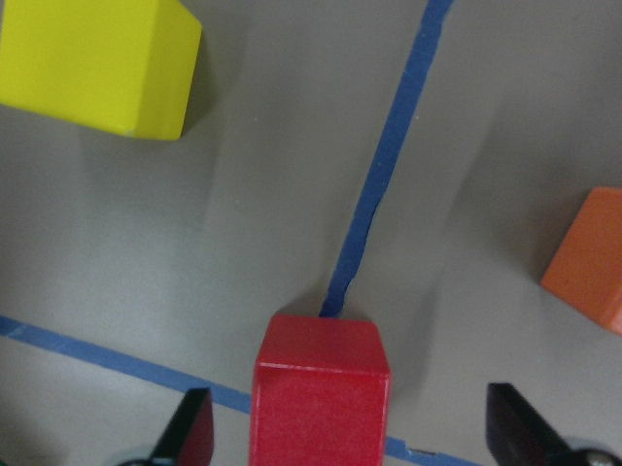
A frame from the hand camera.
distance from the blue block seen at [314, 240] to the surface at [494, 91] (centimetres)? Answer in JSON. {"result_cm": null}
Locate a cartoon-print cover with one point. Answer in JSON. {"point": null}
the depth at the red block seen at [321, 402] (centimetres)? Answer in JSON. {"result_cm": 16.4}
